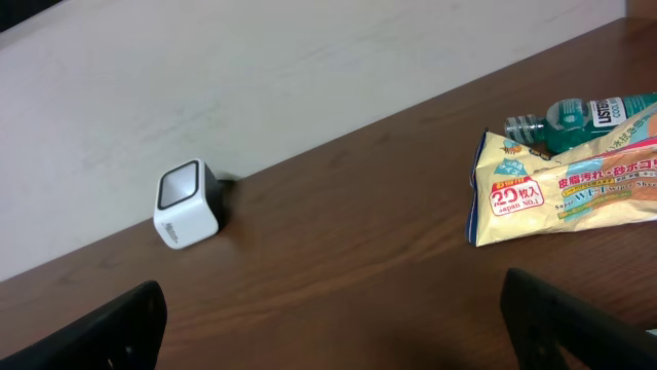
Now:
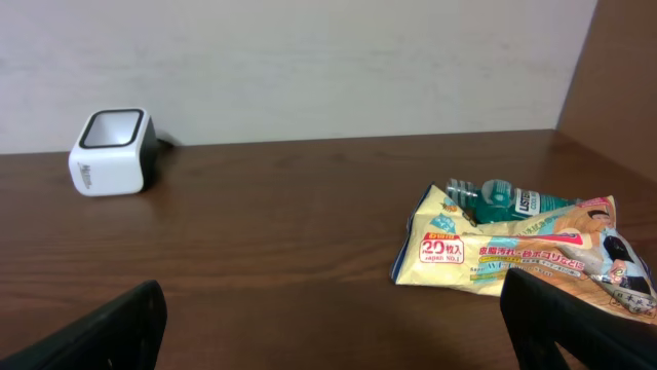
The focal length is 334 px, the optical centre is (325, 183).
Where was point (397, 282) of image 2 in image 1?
[478, 244]
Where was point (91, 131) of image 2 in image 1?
[163, 192]
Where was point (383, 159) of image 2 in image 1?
[431, 124]
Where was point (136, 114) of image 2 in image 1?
[193, 165]
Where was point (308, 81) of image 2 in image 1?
[331, 77]
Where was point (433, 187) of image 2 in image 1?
[488, 134]
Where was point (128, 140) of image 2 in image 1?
[194, 190]
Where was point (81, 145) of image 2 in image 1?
[159, 207]
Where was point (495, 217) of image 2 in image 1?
[573, 141]
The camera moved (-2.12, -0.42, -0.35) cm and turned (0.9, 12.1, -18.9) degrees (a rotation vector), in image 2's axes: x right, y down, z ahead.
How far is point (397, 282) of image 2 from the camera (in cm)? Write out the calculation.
Same point in image 1: (478, 244)
Lens distortion: small
Without the rotation = (478, 244) rotated by (-0.9, -12.1, 18.9) degrees = (374, 278)
Shift in x = 374 - 397 = -23 px
Pixels from centre = 374 - 325 = 49 px
Depth = (focal length × move right - pixels from centre × move ahead) / shift = (334 × (-2.12) - 49 × (-0.35)) / (-23) = (-708.08 - (-17.15)) / (-23) = -690.93 / (-23) = 30.0 cm
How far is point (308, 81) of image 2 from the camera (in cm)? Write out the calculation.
Same point in image 1: (331, 77)
Lens distortion: small
Without the rotation = (331, 77) rotated by (-0.9, -12.1, 18.9) degrees = (295, 78)
Shift in x = 295 - 308 = -13 px
Pixels from centre = 295 - 325 = -30 px
Depth = (focal length × move right - pixels from centre × move ahead) / shift = (334 × (-2.12) - (-30) × (-0.35)) / (-13) = (-708.08 - 10.5) / (-13) = -718.58 / (-13) = 55.3 cm
